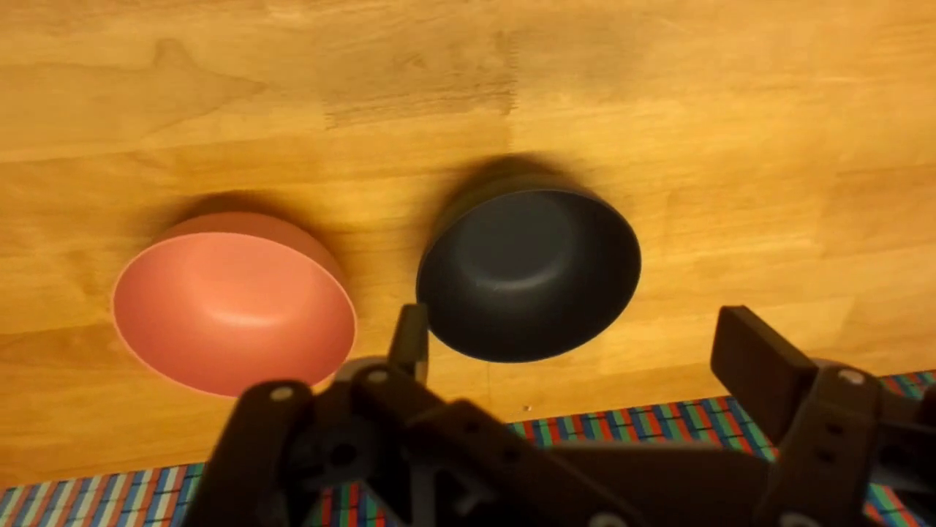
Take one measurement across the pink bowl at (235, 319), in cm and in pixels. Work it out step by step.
Actual size ≈ 17.3 cm
Opposite edges: (115, 322), (342, 286)
Size in the image = √((342 − 115)² + (322 − 286)²) = 230 px
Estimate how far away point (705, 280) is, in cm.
51.8
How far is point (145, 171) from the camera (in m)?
0.386
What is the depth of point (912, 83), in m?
0.410
